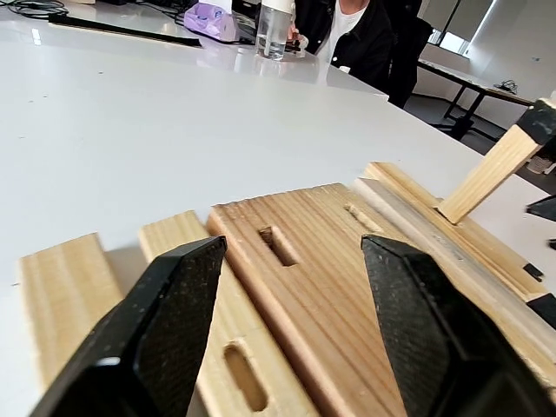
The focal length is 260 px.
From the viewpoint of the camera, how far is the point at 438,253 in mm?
219

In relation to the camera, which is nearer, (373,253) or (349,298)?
(373,253)

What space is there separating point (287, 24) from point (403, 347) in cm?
83.7

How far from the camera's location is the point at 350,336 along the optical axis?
0.428 ft

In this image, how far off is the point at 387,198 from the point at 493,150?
9.4 cm

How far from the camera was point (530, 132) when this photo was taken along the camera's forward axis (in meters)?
0.202

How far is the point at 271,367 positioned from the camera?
11.1 cm

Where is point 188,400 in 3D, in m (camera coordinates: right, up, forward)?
(-0.026, -0.047, 0.070)

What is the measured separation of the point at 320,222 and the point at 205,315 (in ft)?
0.450

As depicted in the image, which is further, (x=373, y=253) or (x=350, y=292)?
(x=350, y=292)

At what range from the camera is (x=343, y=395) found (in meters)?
0.107

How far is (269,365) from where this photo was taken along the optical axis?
11.2 centimetres

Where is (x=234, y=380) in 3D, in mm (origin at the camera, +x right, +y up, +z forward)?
(-20, -62, 105)

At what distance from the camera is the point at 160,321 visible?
0.188 feet

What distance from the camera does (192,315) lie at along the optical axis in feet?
0.239

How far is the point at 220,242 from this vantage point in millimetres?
98

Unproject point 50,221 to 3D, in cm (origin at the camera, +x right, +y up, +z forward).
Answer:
(-15.4, 0.2, 17.3)

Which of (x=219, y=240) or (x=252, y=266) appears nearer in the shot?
(x=219, y=240)

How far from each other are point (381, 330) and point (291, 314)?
0.056 meters

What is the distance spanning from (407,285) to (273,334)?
8.6cm

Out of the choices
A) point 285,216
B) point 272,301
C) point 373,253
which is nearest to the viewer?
point 373,253

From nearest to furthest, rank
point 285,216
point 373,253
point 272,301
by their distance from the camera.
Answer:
point 373,253
point 272,301
point 285,216
